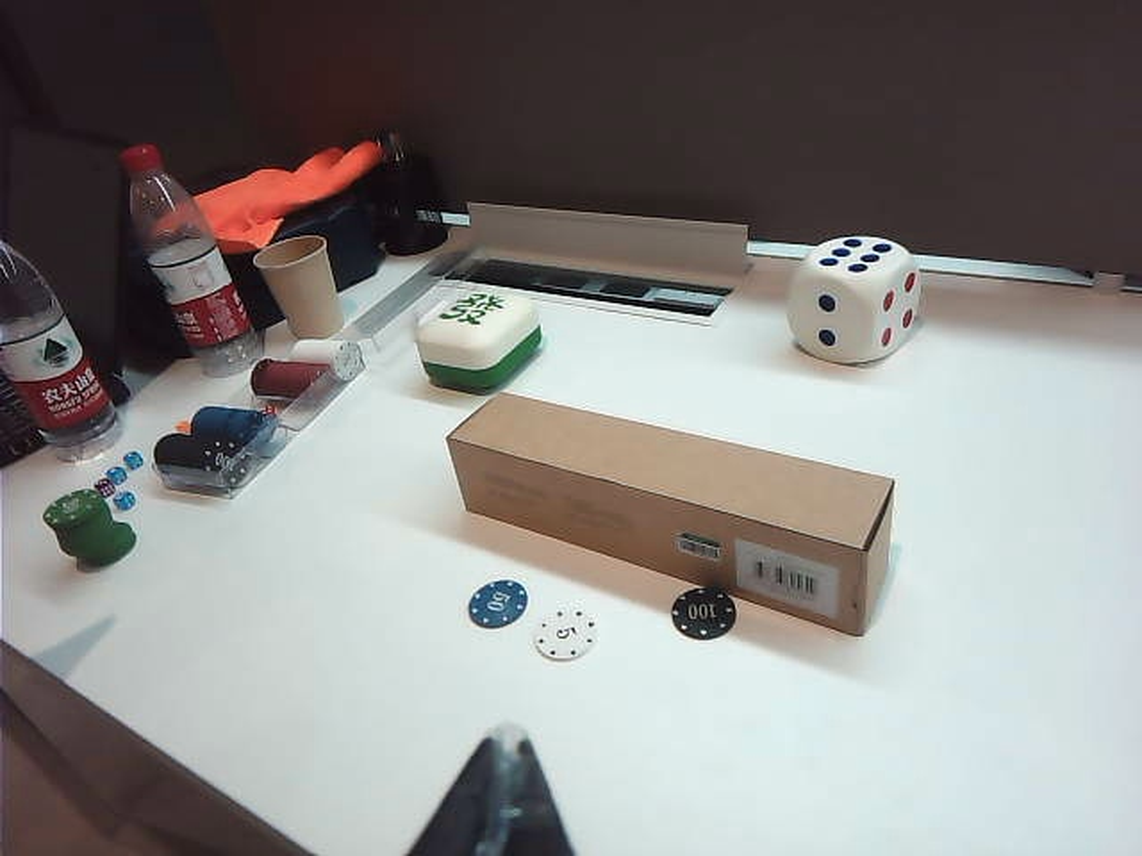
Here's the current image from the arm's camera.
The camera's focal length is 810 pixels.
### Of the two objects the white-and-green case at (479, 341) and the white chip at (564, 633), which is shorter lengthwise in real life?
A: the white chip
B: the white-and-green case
A

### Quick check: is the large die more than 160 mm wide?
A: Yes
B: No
B

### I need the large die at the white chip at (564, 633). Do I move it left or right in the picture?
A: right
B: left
B

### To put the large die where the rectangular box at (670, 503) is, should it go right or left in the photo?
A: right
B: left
B

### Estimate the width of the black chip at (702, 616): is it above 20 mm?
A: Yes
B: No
A

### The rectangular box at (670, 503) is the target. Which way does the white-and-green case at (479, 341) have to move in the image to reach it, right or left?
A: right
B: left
A

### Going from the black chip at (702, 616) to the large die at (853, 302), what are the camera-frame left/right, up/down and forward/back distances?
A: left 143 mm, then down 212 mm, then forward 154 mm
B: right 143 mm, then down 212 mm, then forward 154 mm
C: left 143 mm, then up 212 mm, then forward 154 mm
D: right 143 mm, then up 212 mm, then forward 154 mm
D

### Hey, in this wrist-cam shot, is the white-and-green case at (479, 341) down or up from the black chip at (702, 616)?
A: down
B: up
B

